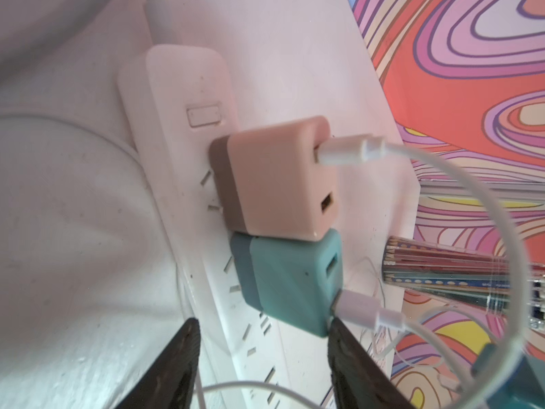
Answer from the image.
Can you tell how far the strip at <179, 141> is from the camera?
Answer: 8.9 centimetres.
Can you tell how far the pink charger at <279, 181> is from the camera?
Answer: 8.2 centimetres.
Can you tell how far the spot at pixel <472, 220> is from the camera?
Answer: 60.6 centimetres.
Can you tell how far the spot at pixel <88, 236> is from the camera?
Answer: 8.8 centimetres.
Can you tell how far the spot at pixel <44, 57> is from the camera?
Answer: 7.4 centimetres.
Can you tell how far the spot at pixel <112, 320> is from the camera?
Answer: 9.8 centimetres.
